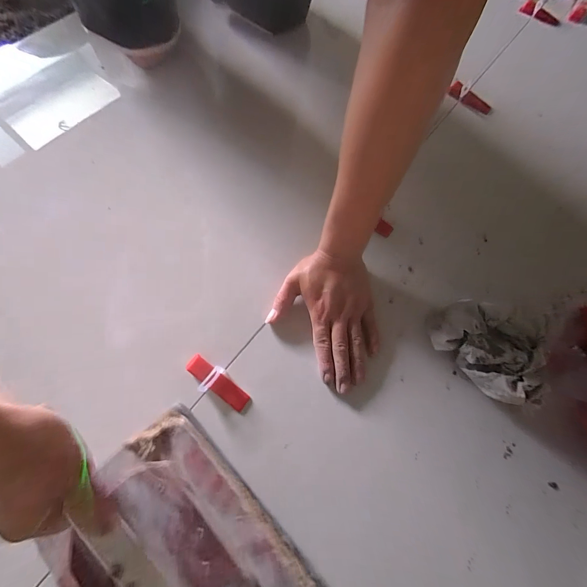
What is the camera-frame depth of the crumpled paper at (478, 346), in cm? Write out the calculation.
Opposite edges: (436, 311), (537, 402)
Physical span across the view ~ 16.3 cm
Apparent span = sqrt((537 - 436)**2 + (402 - 311)**2) = 136 px
Focal length ~ 290 px
Depth = focal length * physical span / apparent span = 290 * 16.3 / 136 = 34.8 cm
